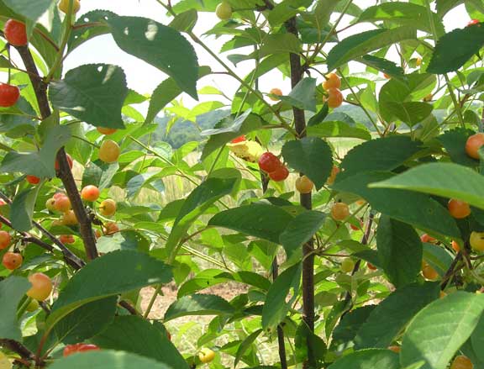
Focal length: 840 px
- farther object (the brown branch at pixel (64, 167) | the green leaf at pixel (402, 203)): brown branch
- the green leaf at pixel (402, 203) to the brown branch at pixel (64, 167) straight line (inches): 12.7
